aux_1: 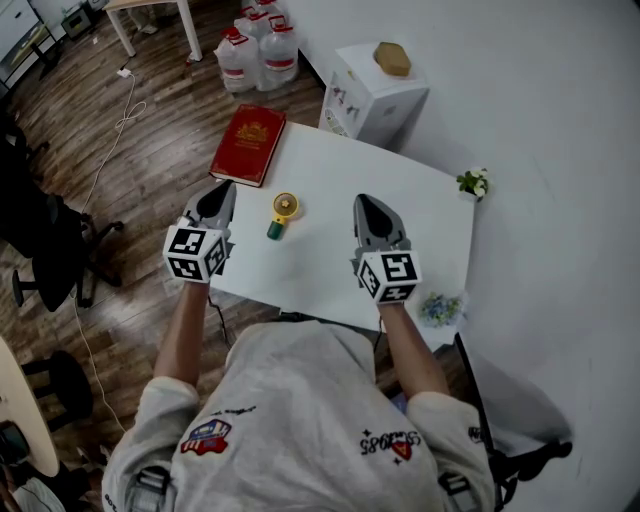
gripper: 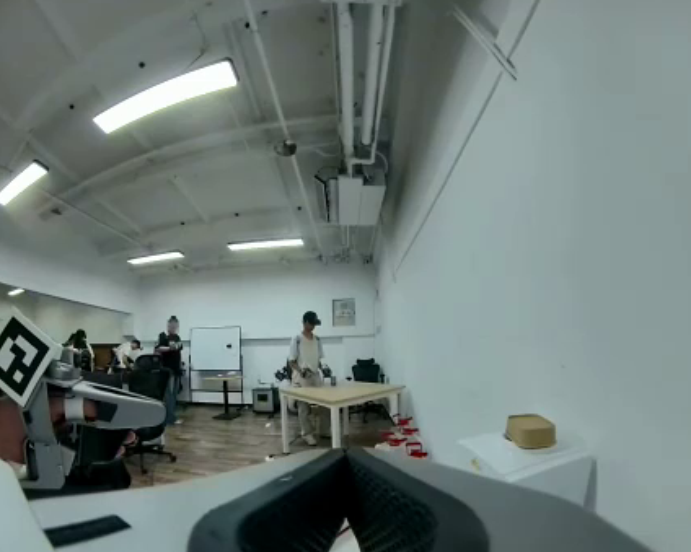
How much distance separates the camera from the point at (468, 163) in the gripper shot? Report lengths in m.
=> 1.20
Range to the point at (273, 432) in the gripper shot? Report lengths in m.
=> 3.01
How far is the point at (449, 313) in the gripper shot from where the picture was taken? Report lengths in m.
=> 1.49
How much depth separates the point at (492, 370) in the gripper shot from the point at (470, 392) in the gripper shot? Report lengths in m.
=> 0.18
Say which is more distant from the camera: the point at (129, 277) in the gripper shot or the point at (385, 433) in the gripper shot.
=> point at (129, 277) in the gripper shot
